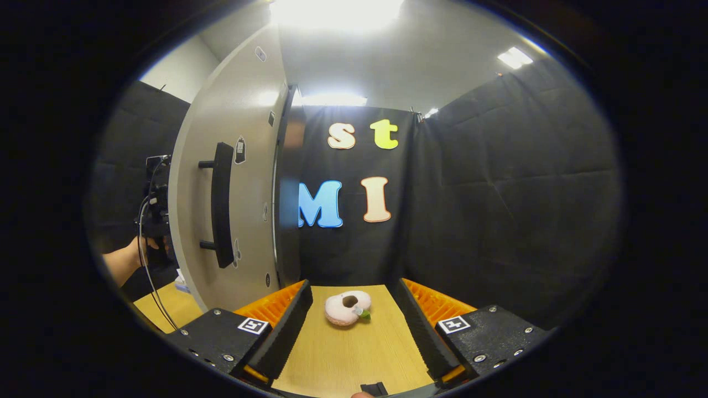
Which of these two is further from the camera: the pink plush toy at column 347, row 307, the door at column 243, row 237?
The pink plush toy
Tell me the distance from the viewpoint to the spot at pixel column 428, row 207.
Approximately 85.5 cm
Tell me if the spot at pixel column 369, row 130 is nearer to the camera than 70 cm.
No
